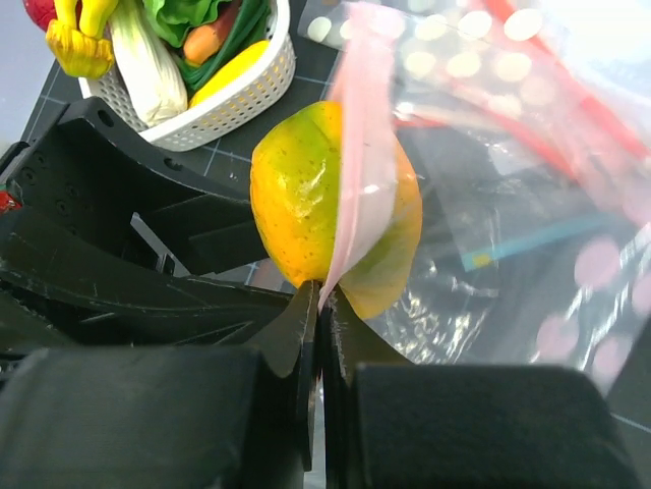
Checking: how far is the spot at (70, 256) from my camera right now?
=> 11.9 cm
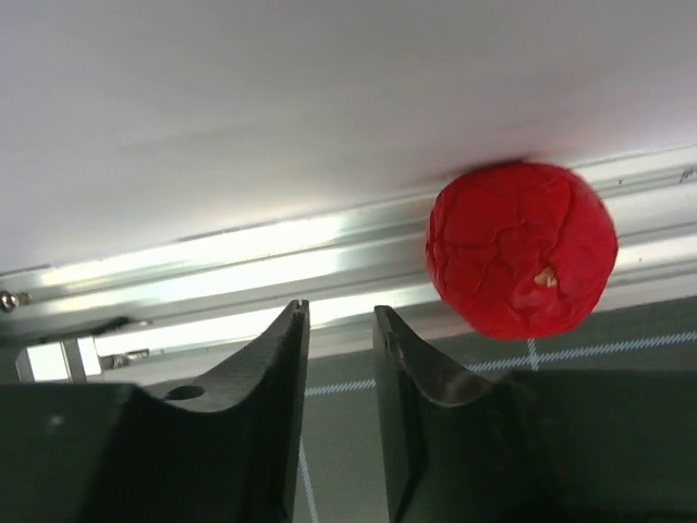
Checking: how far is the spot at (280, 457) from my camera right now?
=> 10.0 cm
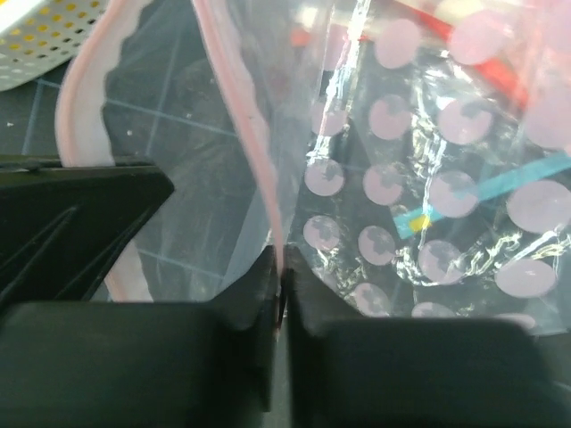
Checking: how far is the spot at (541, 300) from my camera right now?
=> 24.4 cm
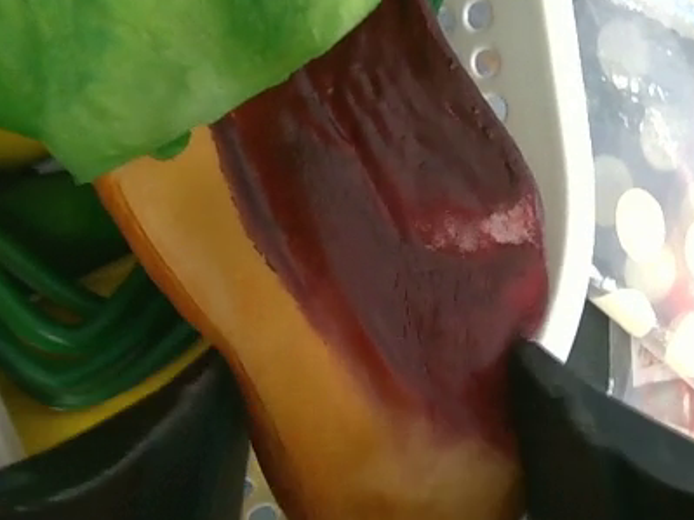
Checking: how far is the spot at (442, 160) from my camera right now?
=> 12.5 cm
